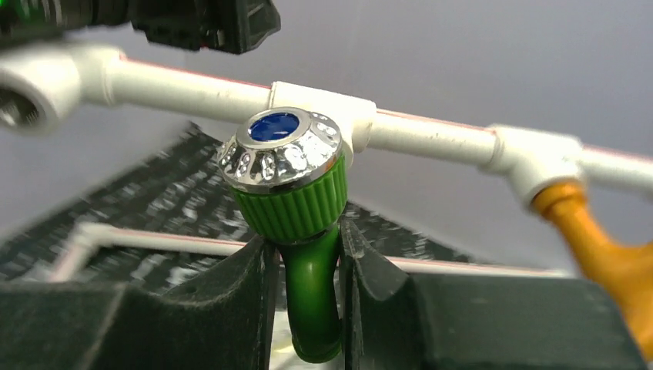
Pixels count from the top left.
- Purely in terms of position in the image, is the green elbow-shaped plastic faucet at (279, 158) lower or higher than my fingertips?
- In the image, the green elbow-shaped plastic faucet at (279, 158) appears higher than the fingertips.
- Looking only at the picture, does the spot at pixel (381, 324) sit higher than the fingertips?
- No.
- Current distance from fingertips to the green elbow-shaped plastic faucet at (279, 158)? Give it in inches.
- It measures 2.4 inches.
